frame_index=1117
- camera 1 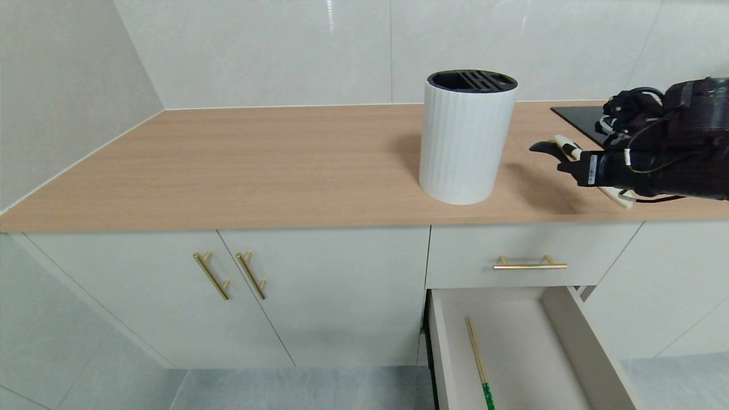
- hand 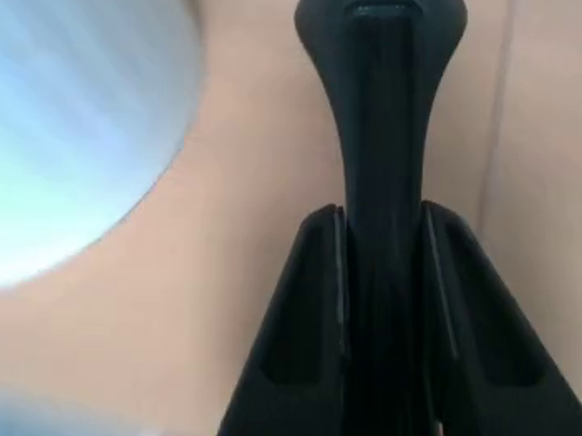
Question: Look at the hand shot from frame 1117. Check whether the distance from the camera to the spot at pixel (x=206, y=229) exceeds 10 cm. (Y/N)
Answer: Y

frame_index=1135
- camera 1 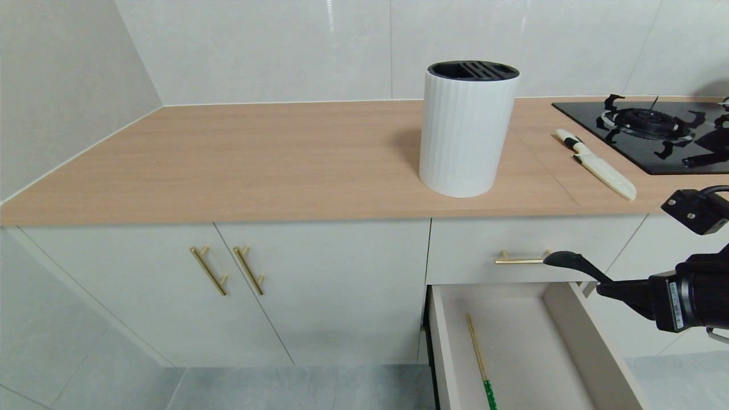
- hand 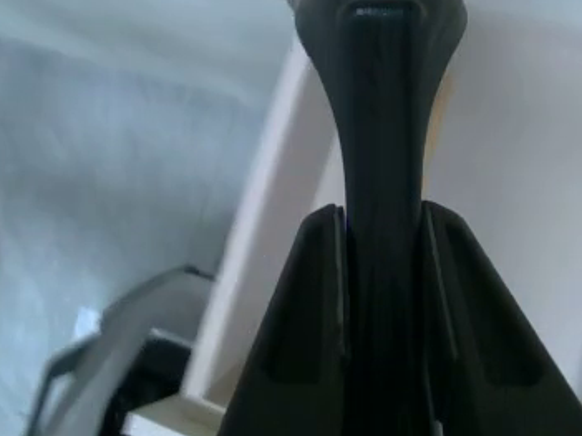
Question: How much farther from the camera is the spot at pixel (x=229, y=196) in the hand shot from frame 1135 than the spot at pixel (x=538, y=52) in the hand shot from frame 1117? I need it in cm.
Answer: 80.8 cm

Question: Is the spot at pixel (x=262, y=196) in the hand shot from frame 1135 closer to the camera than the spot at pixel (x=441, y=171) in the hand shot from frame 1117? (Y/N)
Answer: N

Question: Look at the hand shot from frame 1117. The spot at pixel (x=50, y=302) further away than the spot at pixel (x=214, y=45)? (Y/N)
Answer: N

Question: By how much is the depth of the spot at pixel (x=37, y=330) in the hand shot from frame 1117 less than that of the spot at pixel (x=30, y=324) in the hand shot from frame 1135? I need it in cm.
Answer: 95.5 cm

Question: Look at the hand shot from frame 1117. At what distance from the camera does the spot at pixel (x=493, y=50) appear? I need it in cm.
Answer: Around 25.8 cm

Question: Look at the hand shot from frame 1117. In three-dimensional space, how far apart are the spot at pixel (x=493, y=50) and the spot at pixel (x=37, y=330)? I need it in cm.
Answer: Around 23.7 cm

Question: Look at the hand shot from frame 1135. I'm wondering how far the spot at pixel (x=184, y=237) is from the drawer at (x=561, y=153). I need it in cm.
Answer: Around 73.2 cm

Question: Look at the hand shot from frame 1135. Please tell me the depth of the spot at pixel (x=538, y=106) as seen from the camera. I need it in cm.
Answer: Around 55.2 cm

